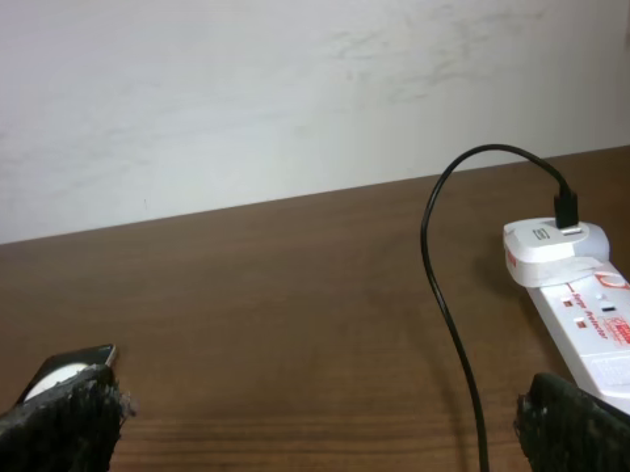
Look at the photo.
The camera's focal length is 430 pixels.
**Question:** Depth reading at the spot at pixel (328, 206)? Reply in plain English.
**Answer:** 59.6 centimetres, roughly.

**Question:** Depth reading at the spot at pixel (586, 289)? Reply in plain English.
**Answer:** 30.6 centimetres, roughly.

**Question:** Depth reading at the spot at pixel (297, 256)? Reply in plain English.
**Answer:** 49.6 centimetres, roughly.

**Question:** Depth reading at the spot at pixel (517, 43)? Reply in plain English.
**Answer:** 52.0 centimetres, roughly.

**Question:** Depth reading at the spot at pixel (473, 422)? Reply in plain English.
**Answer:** 27.0 centimetres, roughly.

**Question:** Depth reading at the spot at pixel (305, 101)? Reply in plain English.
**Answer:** 58.5 centimetres, roughly.

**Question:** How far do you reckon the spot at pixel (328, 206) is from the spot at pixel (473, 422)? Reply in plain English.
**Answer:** Around 37.3 centimetres, point to point.

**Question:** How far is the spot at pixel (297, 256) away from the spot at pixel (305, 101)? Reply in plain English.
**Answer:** roughly 22.7 centimetres

